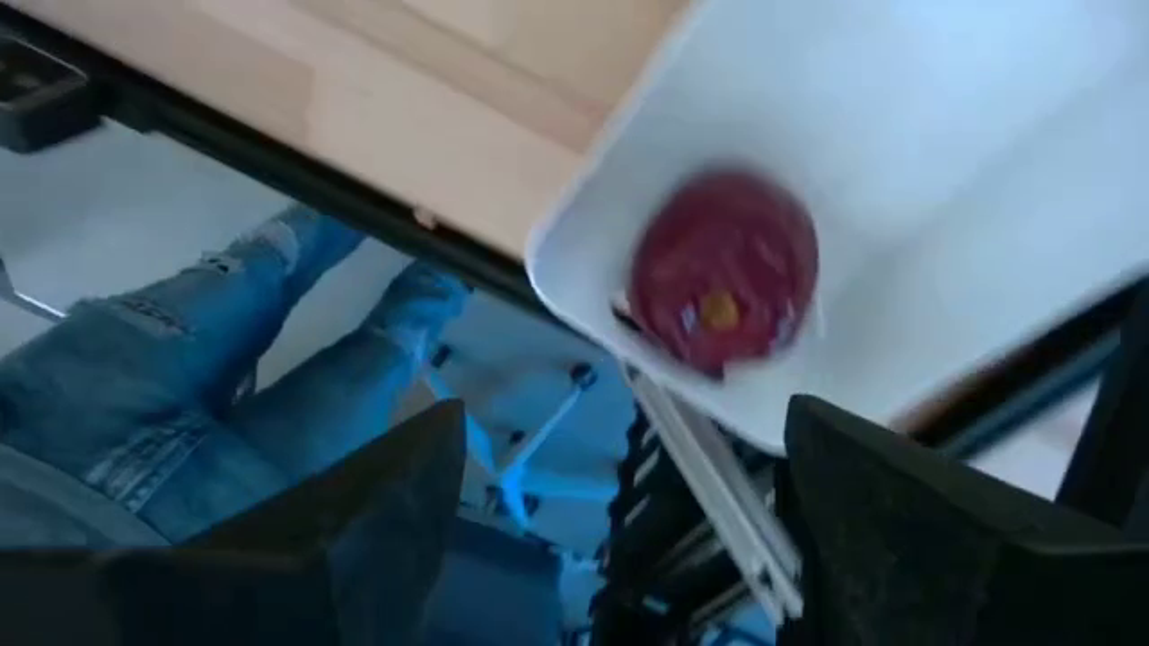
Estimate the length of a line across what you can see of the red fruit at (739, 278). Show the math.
True size ≈ 6.2 cm
Opposite edges: (647, 232), (804, 310)
Size in the image = √((804 - 647)² + (310 - 232)²) = 175 px
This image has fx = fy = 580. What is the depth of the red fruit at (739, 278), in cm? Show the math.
Distance from the camera = focal length · true size / size in the image = 580 · 6.2 / 175 = 20.5 cm
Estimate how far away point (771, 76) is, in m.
0.226
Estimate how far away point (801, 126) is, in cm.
23.4
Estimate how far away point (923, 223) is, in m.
0.236
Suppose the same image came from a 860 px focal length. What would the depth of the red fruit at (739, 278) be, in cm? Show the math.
Distance from the camera = focal length · true size / size in the image = 860 · 6.2 / 175 = 30.5 cm
